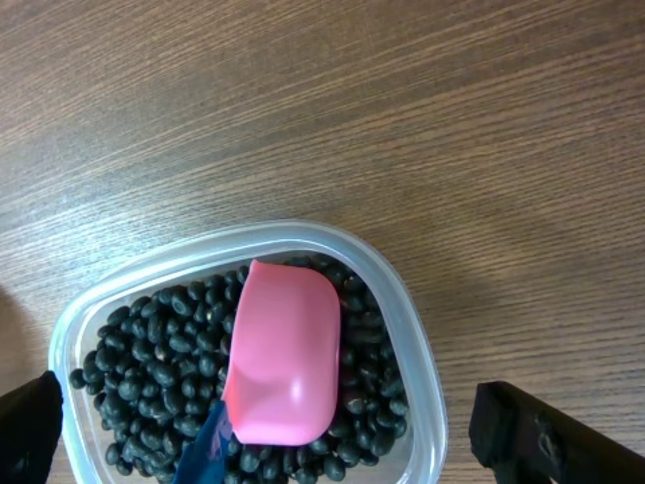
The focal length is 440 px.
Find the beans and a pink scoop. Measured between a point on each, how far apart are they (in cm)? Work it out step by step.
Beans: pixel (137, 360), depth ≈ 19.8 cm
Pink scoop: pixel (281, 351), depth ≈ 15.8 cm
Offset across the image ≈ 6.6 cm
Depth offset = 19.8 - 15.8 = 4.0 cm
Distance = √(offset across the image² + depth offset²) = √(6.6² + 4.0²) = 7.7 cm
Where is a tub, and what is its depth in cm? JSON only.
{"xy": [423, 370], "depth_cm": 14.5}
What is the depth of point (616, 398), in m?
0.18
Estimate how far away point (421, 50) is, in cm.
20.6
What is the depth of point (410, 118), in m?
0.21
